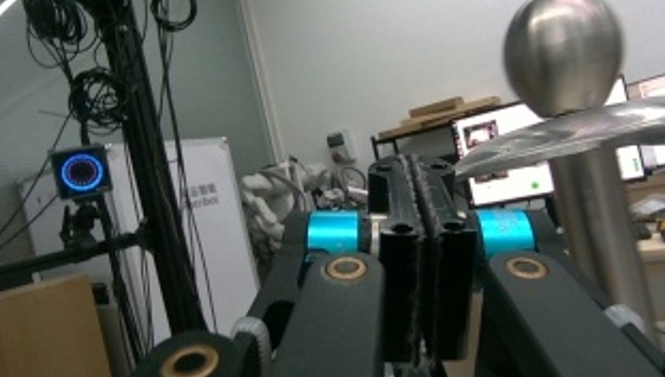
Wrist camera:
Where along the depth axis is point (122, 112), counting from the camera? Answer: Around 1420 millimeters.
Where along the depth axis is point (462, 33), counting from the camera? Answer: Around 3025 millimeters.
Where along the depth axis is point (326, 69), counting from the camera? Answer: Around 3636 millimeters.
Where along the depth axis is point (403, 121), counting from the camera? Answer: Around 3364 millimeters.
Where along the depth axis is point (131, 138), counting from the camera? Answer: Around 1494 millimeters.
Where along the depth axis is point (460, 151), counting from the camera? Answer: Around 1815 millimeters.
